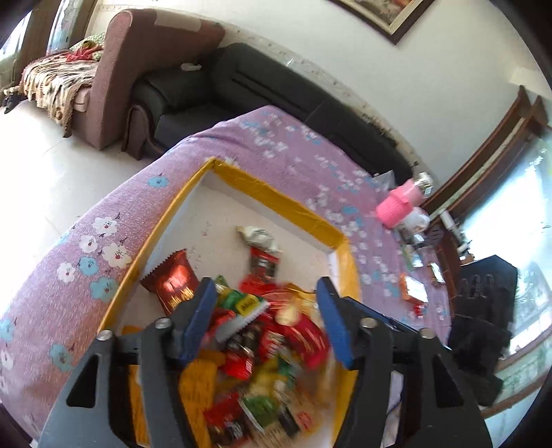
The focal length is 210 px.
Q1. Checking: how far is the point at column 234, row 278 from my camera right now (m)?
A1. 0.205

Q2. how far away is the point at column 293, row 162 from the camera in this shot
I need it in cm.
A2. 44.3

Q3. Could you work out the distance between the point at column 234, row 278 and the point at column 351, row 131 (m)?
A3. 1.509

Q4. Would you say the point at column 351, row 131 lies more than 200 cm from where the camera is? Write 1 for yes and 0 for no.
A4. 0

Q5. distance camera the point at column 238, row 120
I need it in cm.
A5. 42.8

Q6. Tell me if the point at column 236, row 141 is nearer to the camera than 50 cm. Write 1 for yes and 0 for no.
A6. 1

